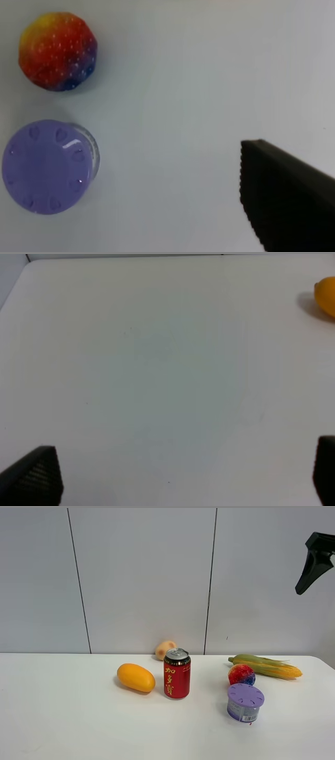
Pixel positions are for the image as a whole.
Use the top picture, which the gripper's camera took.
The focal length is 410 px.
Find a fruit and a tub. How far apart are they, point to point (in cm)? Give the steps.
Fruit: at (58, 51), depth ~ 33.6 cm
Tub: at (47, 166), depth ~ 34.3 cm
Gap across the image ~ 9.5 cm
Depth gap = 34.3 - 33.6 = 0.7 cm
Total distance = sqrt(gap across the image**2 + depth gap**2) = sqrt(9.5**2 + 0.7**2) = 9.5 cm
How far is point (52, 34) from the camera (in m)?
0.338
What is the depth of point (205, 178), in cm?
36.7
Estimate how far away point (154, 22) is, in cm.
38.4
